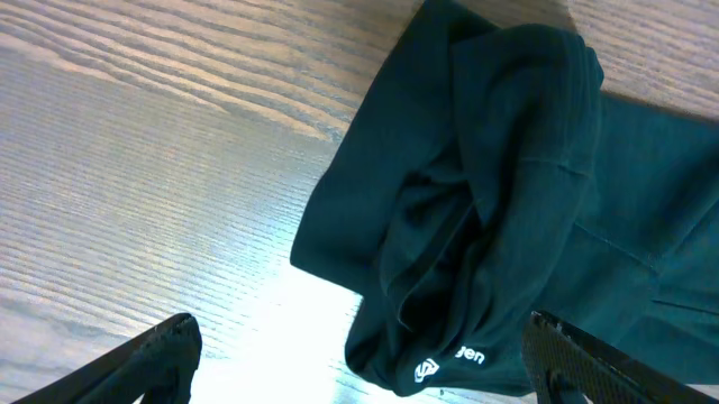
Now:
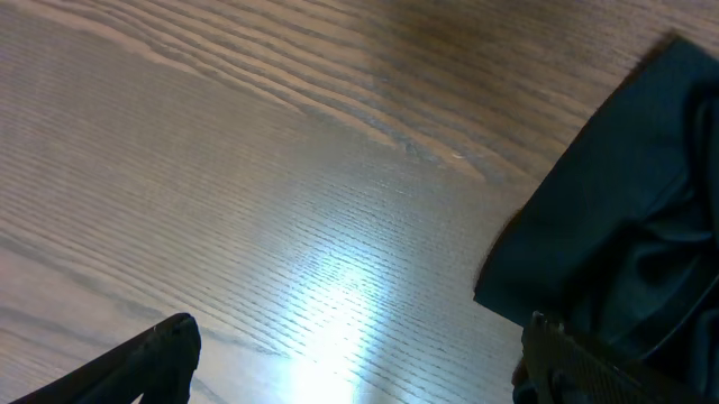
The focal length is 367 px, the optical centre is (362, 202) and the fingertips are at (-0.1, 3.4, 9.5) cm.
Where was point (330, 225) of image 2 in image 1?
[266, 222]
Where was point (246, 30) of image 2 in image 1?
[158, 31]
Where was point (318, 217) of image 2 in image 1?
[253, 215]
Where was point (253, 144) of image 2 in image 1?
[179, 147]
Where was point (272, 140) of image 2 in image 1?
[198, 142]
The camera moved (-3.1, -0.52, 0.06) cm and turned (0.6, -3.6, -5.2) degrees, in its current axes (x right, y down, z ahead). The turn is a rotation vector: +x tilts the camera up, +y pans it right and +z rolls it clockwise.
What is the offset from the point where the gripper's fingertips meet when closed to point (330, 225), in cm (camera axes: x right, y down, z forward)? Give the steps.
In image 1: (266, 222)
Lens distortion: small
Corrected for the turn = (266, 222) rotated by (-0.6, 3.6, 5.2) degrees = (289, 218)
Disparity in x = 289 - 330 = -41 px
Pixels from centre = 289 - 362 = -73 px
Depth = (focal length · move right - pixels from centre · move ahead) / disparity = (367 · (-3.1) - (-73) · 0.06) / (-41) = (-1137.7 - (-4.38)) / (-41) = -1133.32 / (-41) = 27.6 cm
Right of the camera = (x - centre x) · depth / focal length = (330 - 362) · 27.6 / 367 = -2.4 cm
Down from the camera = (y - centre y) · depth / focal length = (225 - 202) · 27.6 / 367 = 1.7 cm
From the fingertips = (right, down, depth) - fingertips = (-2.4, 1.7, 27.6) - (-0.1, 3.4, 9.5) = (-2.3, -1.7, 18.1) cm
Is that point where the fingertips would close? no
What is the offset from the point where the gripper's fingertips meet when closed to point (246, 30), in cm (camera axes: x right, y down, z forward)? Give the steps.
In image 1: (158, 31)
Lens distortion: small
Corrected for the turn = (158, 31) rotated by (-0.6, 3.6, 5.2) degrees = (203, 25)
Disparity in x = 203 - 246 = -43 px
Pixels from centre = 203 - 362 = -159 px
Depth = (focal length · move right - pixels from centre · move ahead) / disparity = (367 · (-3.1) - (-159) · 0.06) / (-43) = (-1137.7 - (-9.54)) / (-43) = -1128.16 / (-43) = 26.2 cm
Right of the camera ≈ -8.4 cm
Down from the camera ≈ -12.5 cm
From the fingertips = (right, down, depth) - fingertips = (-8.4, -12.5, 26.2) - (-0.1, 3.4, 9.5) = (-8.3, -15.9, 16.7) cm
Is that point where the fingertips would close? no
